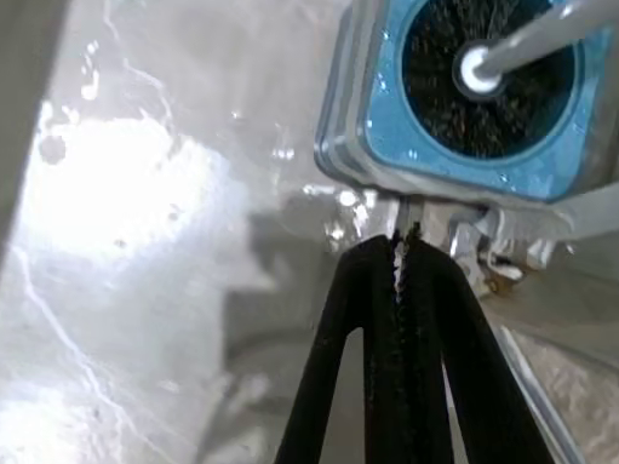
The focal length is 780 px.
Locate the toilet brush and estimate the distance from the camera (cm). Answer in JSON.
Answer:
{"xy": [488, 64], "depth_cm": 33.8}

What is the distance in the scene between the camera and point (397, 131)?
1.121 ft

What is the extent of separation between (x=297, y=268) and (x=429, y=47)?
7.89 inches

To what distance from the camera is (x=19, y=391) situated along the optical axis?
19.24 inches

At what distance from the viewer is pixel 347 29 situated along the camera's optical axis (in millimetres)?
432

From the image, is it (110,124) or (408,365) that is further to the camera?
(110,124)

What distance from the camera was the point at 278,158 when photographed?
0.507m

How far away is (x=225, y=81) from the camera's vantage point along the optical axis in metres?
0.500

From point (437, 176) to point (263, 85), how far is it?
0.191m

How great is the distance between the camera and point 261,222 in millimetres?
508

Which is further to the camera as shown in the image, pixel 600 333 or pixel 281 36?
pixel 281 36

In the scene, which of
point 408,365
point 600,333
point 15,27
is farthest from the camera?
point 15,27

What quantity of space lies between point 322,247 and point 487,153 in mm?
184

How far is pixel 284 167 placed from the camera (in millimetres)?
508

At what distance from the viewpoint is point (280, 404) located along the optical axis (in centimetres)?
51.6

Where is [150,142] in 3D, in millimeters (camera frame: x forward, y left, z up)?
(495, 101, 56)

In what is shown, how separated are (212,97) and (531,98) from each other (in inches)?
8.58

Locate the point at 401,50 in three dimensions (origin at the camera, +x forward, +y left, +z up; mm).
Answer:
(343, -39, 78)
